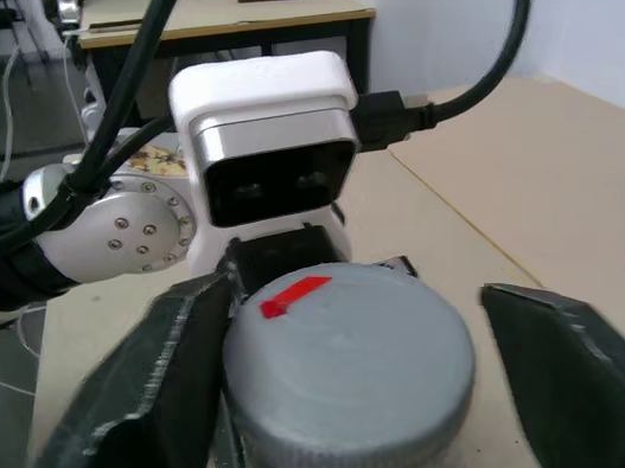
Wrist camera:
> Determine the distance from the spot at pixel [243, 247] to the spot at pixel [43, 398]. Give it in cm. Roughly is fine.
26 centimetres
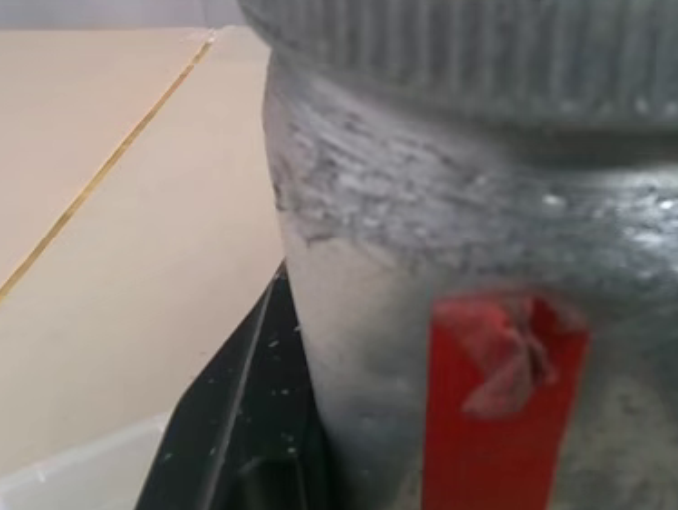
> Determine the distance from the spot at pixel [414, 438] to the spot at pixel [557, 62]. Give it in cm. Roughly is fine.
3 centimetres
